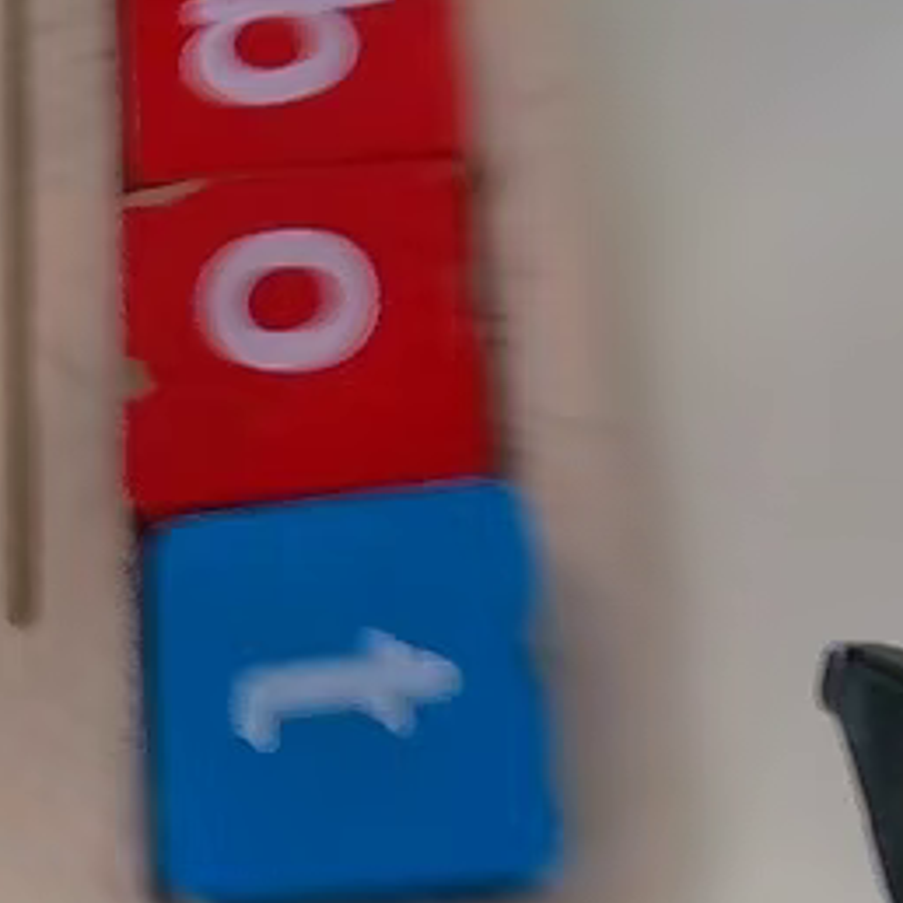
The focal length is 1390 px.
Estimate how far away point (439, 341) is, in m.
0.119
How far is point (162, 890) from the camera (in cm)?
11.2
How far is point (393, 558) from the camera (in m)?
0.114
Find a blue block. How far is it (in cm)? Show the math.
Pixel: (344, 708)
Edges: (149, 719), (536, 684)
Size in pixels = sqrt((536 - 149)^2 + (719 - 684)^2) = 389 px
Physical size ≈ 3.2 cm
Distance from the camera = focal length * physical size / size in pixels = 1390 * 3.2 / 389 = 11.4 cm
